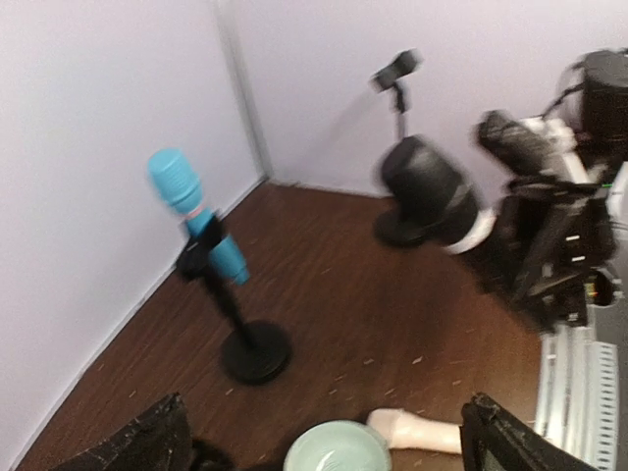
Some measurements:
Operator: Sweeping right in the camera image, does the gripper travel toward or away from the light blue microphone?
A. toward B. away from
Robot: B
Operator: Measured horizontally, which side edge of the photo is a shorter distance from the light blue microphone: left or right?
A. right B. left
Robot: B
